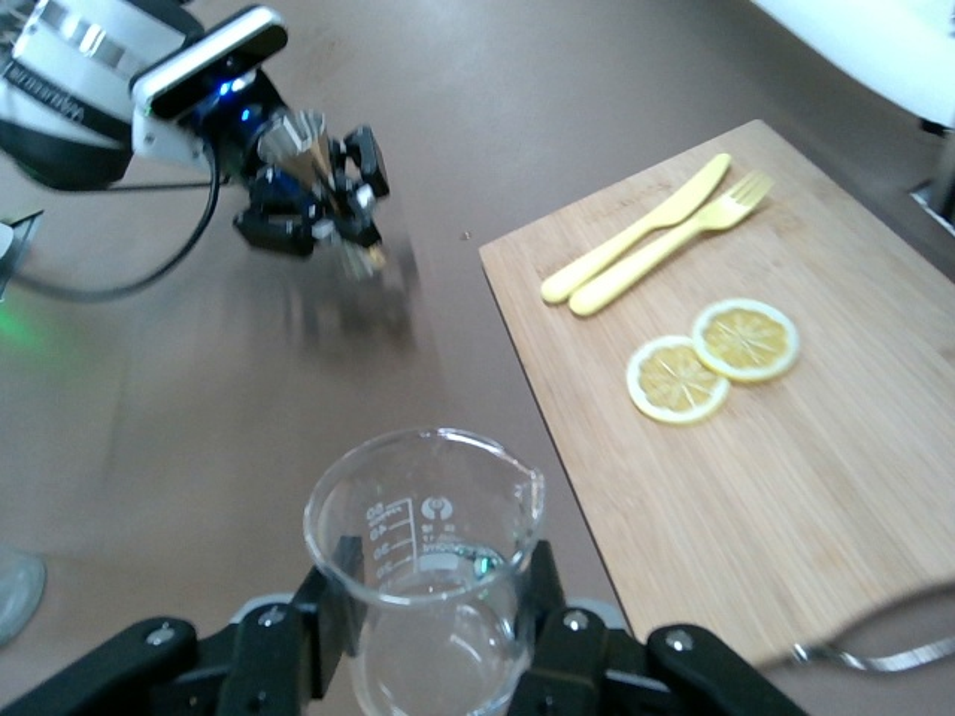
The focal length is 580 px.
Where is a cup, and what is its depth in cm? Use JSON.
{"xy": [423, 522], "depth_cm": 16.0}
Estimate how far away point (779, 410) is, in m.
0.31
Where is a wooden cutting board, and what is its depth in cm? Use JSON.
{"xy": [764, 522], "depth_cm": 28.3}
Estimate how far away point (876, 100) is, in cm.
42.0
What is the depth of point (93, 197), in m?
0.81
